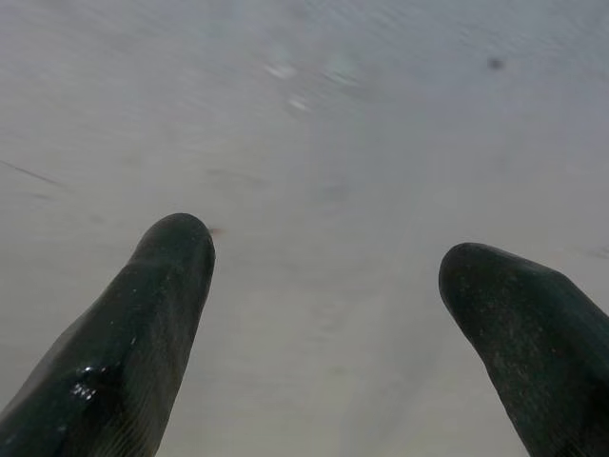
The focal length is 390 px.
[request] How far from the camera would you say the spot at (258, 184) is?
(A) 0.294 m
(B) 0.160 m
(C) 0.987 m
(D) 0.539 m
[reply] A
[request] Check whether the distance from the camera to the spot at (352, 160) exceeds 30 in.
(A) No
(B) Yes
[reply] A
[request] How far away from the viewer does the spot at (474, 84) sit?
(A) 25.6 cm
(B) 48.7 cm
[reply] A
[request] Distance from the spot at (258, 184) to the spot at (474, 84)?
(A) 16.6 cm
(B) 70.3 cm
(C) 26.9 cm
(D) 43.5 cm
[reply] A
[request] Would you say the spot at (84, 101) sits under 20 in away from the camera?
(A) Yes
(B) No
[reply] A
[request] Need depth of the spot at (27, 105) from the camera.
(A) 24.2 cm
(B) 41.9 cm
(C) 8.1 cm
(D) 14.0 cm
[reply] A
